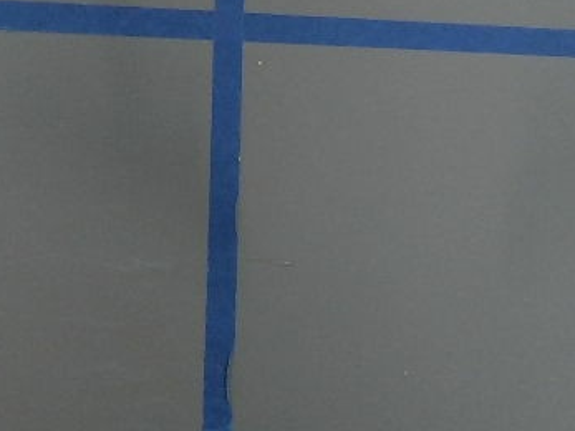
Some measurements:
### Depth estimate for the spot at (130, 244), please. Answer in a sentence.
The spot at (130, 244) lies at roughly 266 mm from the camera.

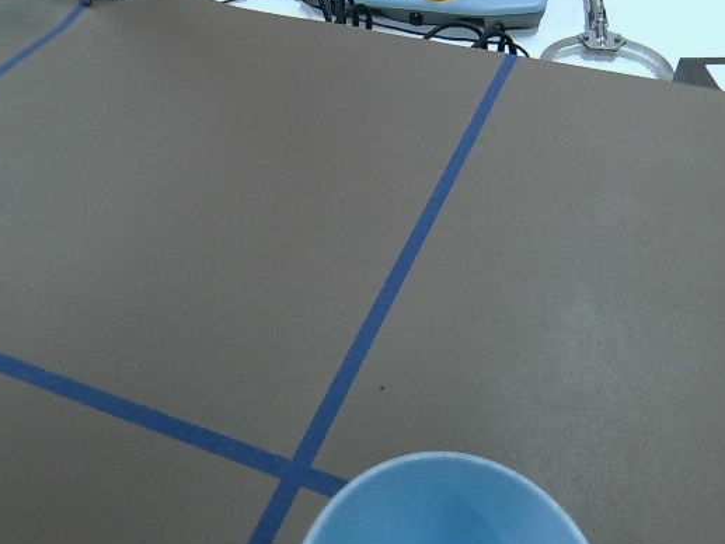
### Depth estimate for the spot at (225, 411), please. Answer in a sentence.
The spot at (225, 411) lies at roughly 325 mm from the camera.

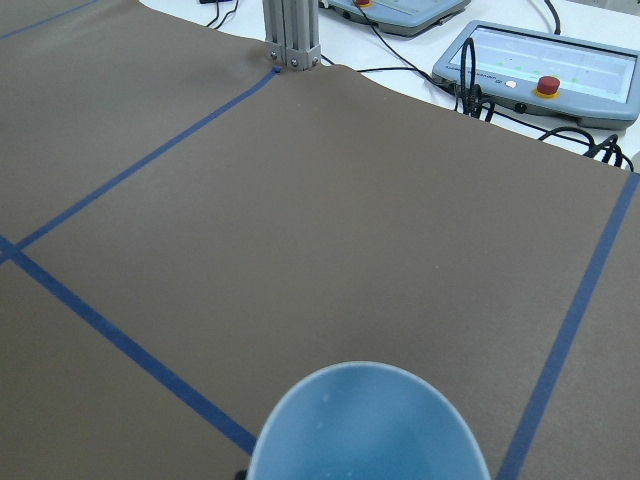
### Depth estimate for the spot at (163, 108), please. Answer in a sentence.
The spot at (163, 108) lies at roughly 525 mm from the camera.

